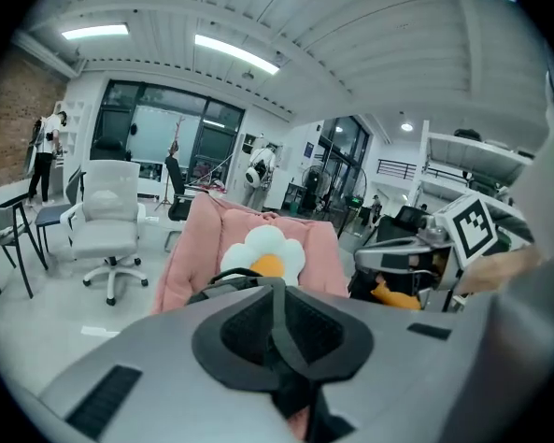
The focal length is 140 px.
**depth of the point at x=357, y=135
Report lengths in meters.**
5.35

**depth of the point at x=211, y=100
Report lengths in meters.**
2.64

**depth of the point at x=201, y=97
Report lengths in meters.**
2.49

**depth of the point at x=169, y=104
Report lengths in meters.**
2.20

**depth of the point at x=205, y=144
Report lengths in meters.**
3.06

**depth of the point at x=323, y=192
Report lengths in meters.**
4.80

